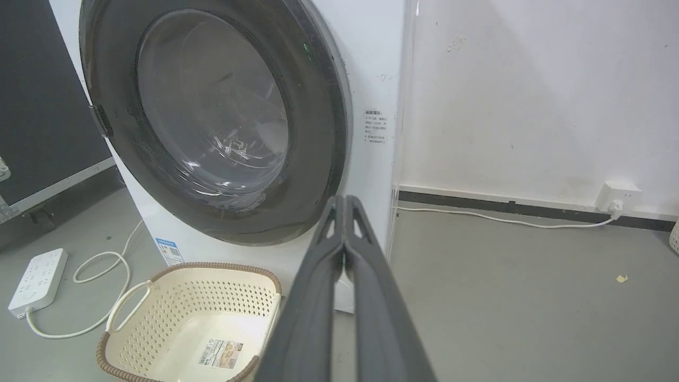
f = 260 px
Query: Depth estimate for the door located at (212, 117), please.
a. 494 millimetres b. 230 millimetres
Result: a. 494 millimetres
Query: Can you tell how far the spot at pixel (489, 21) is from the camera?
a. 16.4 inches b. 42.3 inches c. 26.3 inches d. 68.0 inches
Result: c. 26.3 inches
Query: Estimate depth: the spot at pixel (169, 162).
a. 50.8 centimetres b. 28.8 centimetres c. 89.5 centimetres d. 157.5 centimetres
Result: a. 50.8 centimetres
